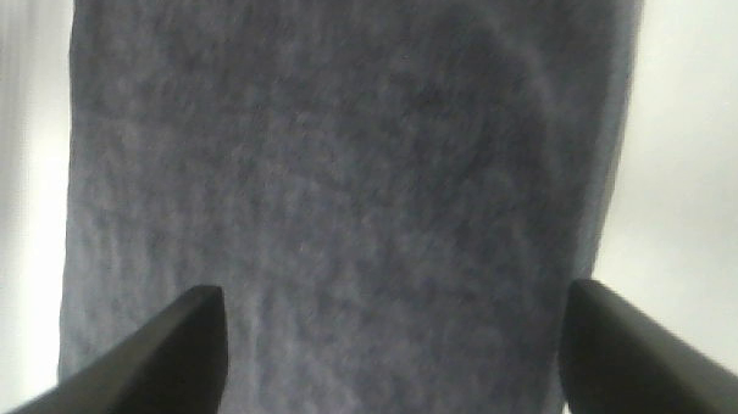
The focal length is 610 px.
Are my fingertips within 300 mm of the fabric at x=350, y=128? Yep
